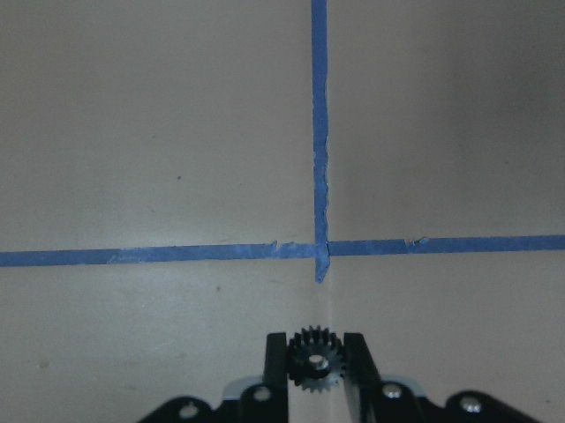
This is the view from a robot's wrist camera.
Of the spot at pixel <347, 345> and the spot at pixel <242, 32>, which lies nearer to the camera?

the spot at pixel <347, 345>

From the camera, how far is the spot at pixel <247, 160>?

271 mm

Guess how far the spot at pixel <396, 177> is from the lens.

271 mm

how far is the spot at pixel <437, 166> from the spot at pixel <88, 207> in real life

233 mm

